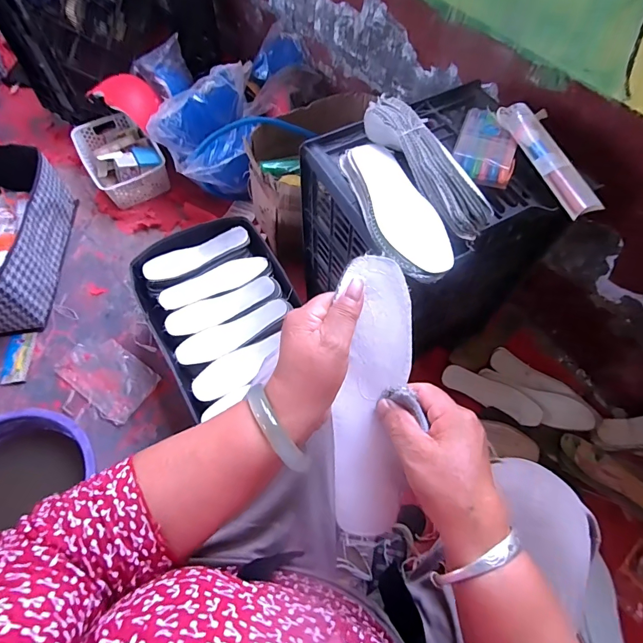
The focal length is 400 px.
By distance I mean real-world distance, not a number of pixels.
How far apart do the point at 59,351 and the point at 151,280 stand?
31.7 cm

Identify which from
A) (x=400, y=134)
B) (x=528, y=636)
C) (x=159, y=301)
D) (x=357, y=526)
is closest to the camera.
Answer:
(x=528, y=636)

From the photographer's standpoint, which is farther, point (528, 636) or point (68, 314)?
point (68, 314)

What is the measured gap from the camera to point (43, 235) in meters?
0.947

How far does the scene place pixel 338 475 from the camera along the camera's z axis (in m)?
0.332

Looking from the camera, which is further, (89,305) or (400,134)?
(89,305)

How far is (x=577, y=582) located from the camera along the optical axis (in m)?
0.342

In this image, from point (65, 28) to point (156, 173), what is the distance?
0.406 metres

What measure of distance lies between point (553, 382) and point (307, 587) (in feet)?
2.474

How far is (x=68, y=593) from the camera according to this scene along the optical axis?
9.76 inches

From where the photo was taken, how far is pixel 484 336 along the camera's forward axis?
0.909m

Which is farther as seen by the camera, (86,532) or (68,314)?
(68,314)

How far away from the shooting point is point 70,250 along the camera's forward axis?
1.064 m

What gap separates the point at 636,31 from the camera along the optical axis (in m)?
0.519

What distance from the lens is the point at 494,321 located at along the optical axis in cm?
89.7

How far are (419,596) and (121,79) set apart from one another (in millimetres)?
1303

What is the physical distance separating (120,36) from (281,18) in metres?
0.493

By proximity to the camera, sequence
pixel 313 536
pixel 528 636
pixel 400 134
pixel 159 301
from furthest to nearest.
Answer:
pixel 159 301
pixel 400 134
pixel 313 536
pixel 528 636

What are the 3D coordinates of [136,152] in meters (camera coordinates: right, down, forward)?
(-0.518, -0.476, 1.106)

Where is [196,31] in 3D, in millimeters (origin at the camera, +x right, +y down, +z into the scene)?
(-446, -1042, 1398)

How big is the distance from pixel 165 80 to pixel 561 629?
135.0cm

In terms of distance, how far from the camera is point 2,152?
109.7 centimetres

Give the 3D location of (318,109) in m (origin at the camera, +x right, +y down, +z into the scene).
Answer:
(-0.008, -0.511, 0.942)
